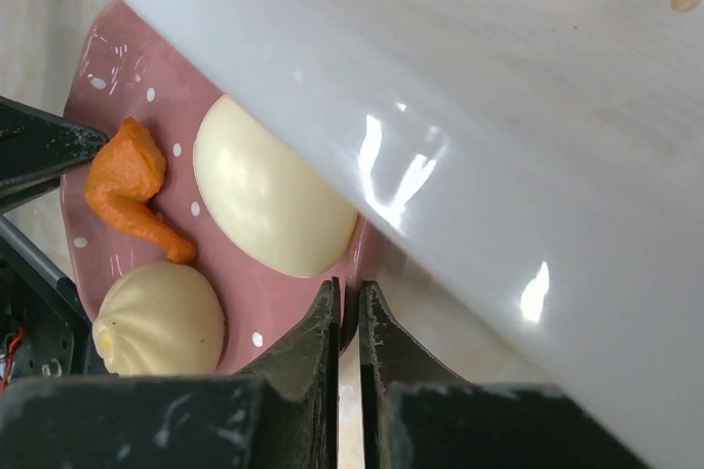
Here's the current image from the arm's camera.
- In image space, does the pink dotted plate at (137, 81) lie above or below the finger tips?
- above
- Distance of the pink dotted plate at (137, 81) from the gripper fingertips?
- approx. 15.7 cm
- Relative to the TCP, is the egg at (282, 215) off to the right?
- no
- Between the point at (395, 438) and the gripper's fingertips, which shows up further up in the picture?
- the gripper's fingertips
